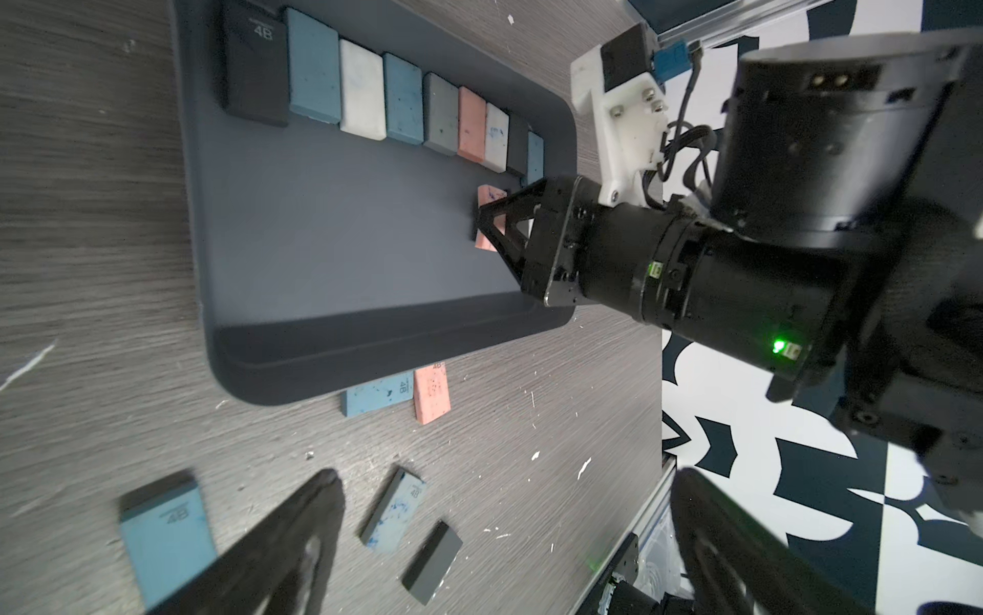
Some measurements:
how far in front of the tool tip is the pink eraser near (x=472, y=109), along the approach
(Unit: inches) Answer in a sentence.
Along the tool axis, the pink eraser near (x=472, y=109) sits beyond the tool tip by 9.0 in.

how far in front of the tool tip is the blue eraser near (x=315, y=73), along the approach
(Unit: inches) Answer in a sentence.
Along the tool axis, the blue eraser near (x=315, y=73) sits beyond the tool tip by 5.8 in.

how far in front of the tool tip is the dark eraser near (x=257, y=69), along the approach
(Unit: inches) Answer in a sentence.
Along the tool axis, the dark eraser near (x=257, y=69) sits beyond the tool tip by 5.0 in.

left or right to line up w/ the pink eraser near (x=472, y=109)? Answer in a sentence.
Horizontally, the pink eraser near (x=472, y=109) is offset from the gripper to the left.

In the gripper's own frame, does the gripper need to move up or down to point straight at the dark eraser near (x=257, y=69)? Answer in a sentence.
To aim directly at the dark eraser near (x=257, y=69), the end effector must shift, in its own frame, up.

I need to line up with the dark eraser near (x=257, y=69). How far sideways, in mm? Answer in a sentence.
Relative to the jaws, the side-to-side position of the dark eraser near (x=257, y=69) is 114 mm left.

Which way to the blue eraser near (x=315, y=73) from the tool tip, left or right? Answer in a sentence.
Compared with the jaws, the blue eraser near (x=315, y=73) is off to the left.

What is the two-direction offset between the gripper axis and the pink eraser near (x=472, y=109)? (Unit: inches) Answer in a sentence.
The in-plane displacement from the gripper axis to the pink eraser near (x=472, y=109) amounts to 0.8 in left and 3.5 in up.

